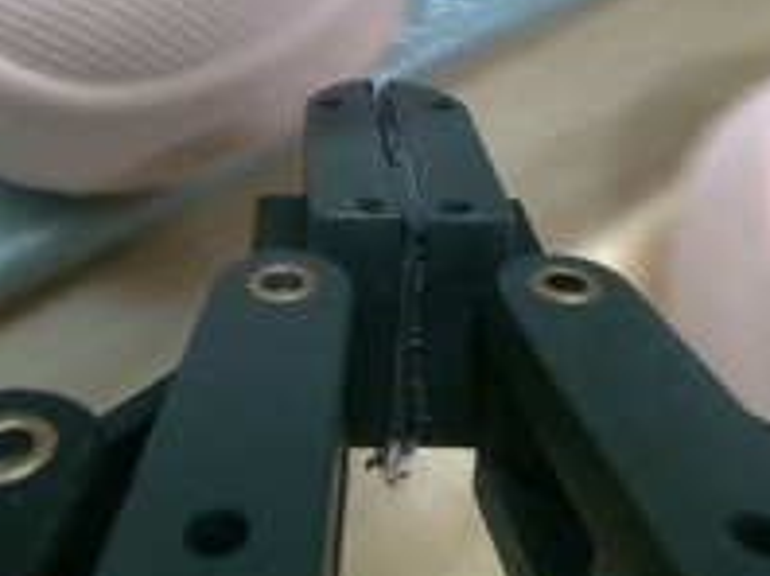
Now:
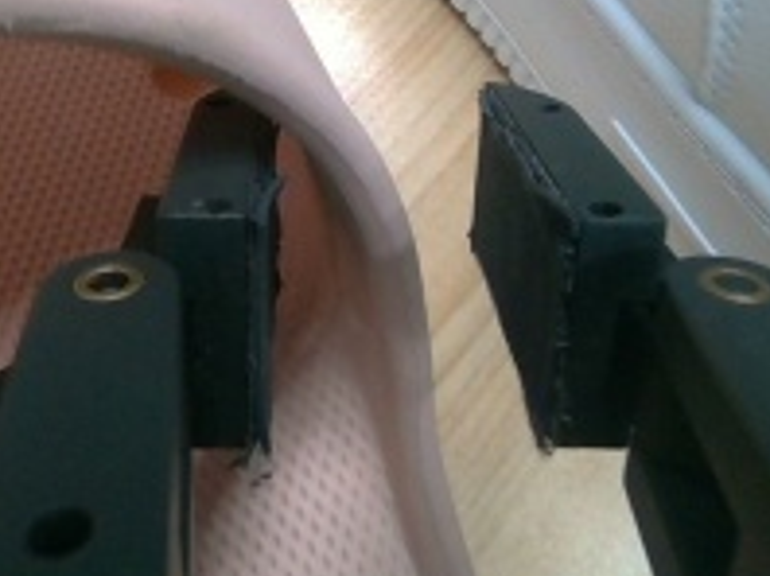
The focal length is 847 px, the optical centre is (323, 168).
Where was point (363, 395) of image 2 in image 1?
out of view
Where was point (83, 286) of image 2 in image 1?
on the gripper
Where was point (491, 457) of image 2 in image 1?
out of view
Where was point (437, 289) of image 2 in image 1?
out of view
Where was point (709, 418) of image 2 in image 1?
on the gripper
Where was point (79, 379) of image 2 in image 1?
on the gripper
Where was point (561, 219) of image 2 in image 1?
on the gripper
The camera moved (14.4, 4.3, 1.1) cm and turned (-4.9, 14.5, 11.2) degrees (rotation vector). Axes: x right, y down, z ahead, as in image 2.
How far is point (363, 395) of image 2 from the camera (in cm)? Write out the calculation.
In image 1: out of view, so can't triangulate
Estimated depth: about 10.4 cm
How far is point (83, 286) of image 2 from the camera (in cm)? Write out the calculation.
In image 1: it moves with the camera, so can't triangulate
Estimated depth: about 7.4 cm
